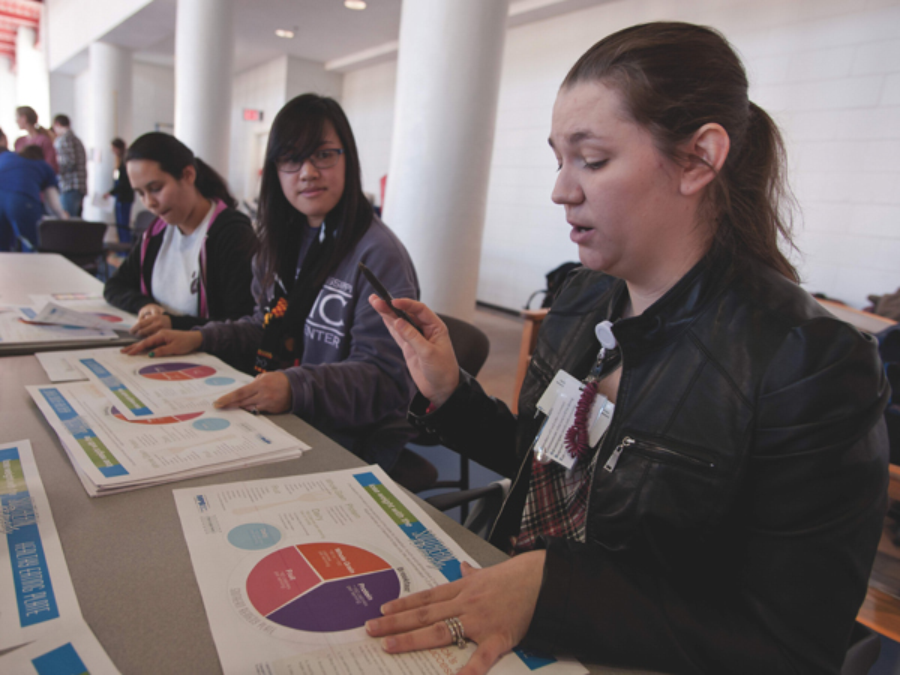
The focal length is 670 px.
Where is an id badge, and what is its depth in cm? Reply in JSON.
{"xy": [564, 419], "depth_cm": 78.4}
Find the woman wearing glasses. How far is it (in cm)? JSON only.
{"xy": [314, 290], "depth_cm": 126.8}
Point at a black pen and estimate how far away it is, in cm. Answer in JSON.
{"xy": [387, 297], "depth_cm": 79.0}
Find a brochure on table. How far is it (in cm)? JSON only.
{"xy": [155, 440], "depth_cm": 80.9}
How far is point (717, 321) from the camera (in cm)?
67.8
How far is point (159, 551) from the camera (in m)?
0.621
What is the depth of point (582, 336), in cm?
86.2
